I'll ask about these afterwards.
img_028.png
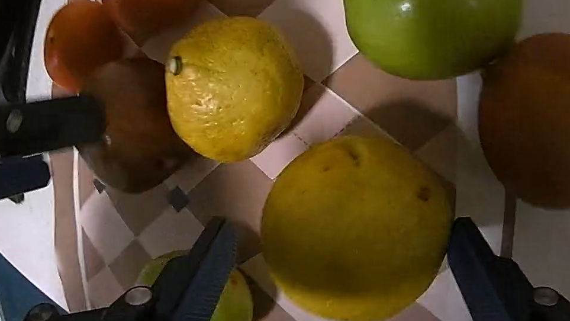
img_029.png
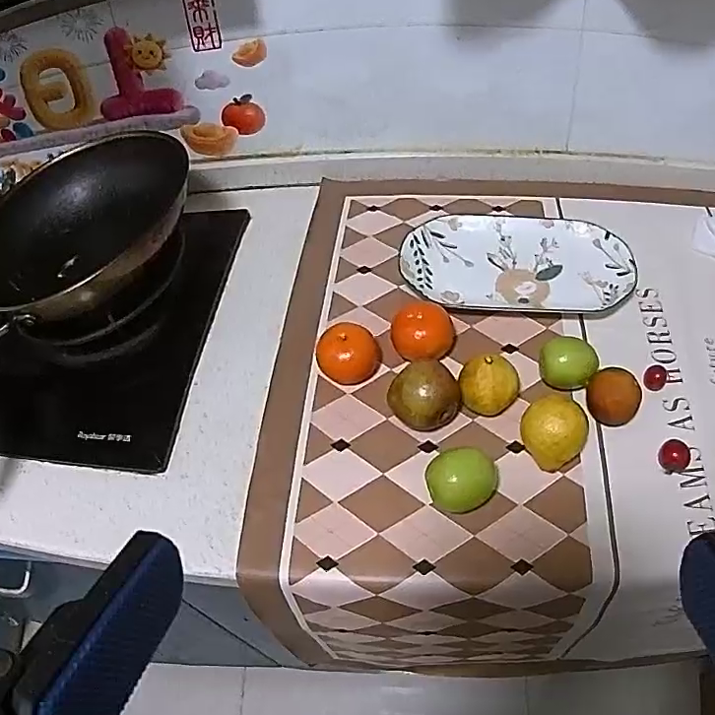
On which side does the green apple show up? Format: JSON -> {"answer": "right"}
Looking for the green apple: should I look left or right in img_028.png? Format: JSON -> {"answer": "right"}
